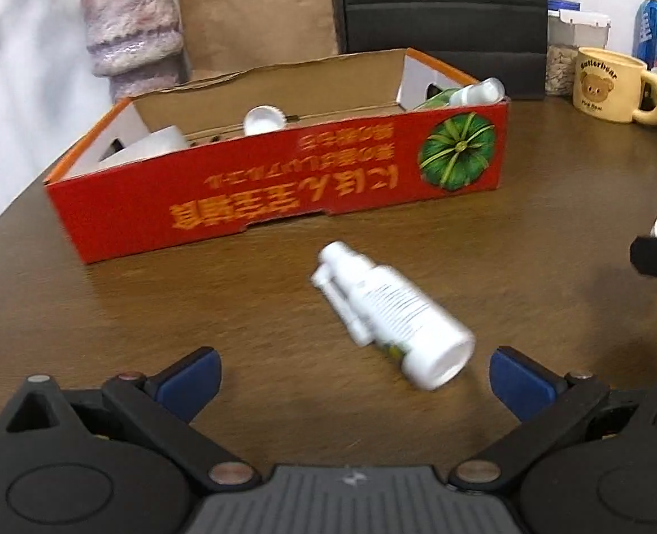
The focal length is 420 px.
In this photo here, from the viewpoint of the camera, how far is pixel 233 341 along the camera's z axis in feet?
0.699

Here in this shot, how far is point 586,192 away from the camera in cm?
28.8

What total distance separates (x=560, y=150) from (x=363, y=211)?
8.54 inches

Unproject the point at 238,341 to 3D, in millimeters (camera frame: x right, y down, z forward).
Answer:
(-47, 39, 213)

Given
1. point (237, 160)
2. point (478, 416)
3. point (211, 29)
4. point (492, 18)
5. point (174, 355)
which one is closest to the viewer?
point (478, 416)

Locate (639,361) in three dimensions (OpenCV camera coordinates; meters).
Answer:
(0.152, 0.049, 0.164)

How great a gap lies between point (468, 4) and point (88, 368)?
0.515 m

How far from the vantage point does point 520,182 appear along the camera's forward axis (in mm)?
309

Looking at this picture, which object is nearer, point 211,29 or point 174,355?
point 174,355

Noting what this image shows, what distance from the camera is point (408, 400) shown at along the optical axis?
174 mm

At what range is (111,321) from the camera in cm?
23.4

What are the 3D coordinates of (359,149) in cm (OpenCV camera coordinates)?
(1.9, -7.5, 26.2)

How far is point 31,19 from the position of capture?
484 mm

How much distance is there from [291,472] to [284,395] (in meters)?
0.126

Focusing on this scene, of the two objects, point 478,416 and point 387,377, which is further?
point 387,377

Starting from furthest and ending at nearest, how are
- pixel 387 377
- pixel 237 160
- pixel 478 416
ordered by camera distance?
pixel 237 160
pixel 387 377
pixel 478 416

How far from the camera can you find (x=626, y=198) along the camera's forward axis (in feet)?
0.902

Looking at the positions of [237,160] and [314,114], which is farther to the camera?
[314,114]

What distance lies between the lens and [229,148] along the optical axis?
0.808ft

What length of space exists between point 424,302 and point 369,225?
0.366 feet

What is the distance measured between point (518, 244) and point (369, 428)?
155 millimetres

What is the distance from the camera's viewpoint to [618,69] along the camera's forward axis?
0.368m

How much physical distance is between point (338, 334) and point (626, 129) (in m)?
0.436
